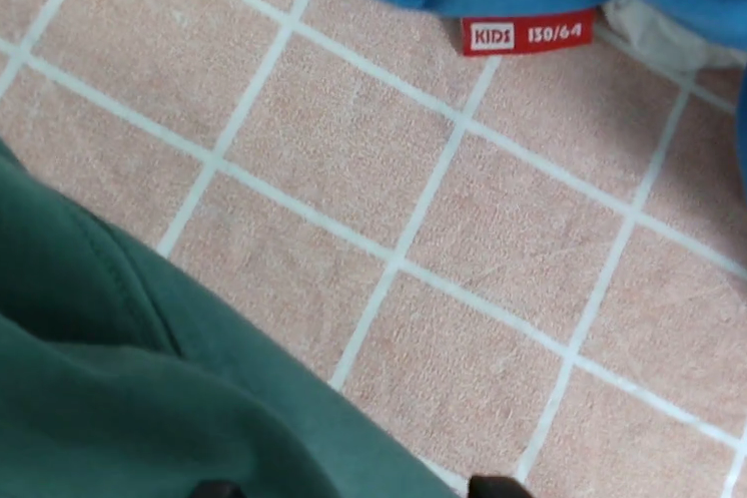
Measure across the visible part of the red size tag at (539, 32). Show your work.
Real span ≈ 3.0 cm
Endpoints: (461, 38), (591, 29)
Span in the image = √((591 - 461)² + (38 - 29)²) = 130 px
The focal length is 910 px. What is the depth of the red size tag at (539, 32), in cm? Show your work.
Distance = focal length × real span / span in the image = 910 × 3.0 / 130 = 21.0 cm
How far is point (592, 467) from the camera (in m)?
0.208
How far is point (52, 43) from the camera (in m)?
0.202
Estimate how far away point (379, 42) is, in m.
0.217
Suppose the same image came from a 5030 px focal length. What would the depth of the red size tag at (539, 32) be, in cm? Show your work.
Distance = focal length × real span / span in the image = 5030 × 3.0 / 130 = 116.1 cm
